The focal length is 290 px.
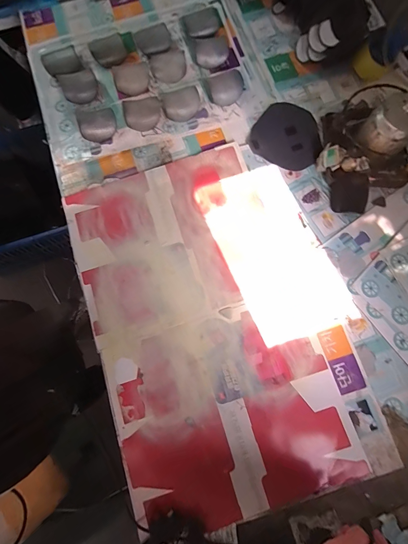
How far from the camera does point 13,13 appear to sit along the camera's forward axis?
0.894 meters

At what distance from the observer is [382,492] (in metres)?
0.563

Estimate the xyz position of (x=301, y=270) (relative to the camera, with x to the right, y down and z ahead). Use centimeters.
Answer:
(23.2, -0.5, 68.0)

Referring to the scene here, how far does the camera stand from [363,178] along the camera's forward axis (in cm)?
68.3

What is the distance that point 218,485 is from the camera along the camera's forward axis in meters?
0.565

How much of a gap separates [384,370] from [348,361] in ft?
0.263

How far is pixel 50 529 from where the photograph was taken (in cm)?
113.5

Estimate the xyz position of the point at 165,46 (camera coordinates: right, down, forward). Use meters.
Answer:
(-0.111, -0.654, 0.826)

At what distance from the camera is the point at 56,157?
2.404ft

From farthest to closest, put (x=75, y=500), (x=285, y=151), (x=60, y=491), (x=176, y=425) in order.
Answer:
1. (x=75, y=500)
2. (x=60, y=491)
3. (x=285, y=151)
4. (x=176, y=425)

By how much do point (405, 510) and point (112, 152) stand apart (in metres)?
1.020

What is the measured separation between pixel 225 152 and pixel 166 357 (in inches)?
20.58

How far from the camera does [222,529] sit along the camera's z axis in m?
0.547

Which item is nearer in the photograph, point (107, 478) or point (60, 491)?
point (60, 491)

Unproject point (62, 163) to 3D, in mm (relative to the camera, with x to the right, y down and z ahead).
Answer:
(-363, -279, 735)

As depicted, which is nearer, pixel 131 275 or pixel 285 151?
pixel 131 275

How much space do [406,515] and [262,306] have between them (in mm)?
481

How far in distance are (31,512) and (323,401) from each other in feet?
2.937

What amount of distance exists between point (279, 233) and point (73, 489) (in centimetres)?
140.7

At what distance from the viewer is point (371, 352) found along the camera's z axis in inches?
24.63

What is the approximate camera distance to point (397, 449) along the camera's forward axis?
1.906 feet

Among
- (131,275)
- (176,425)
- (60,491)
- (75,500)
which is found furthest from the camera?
(75,500)

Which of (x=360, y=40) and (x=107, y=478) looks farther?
(x=107, y=478)
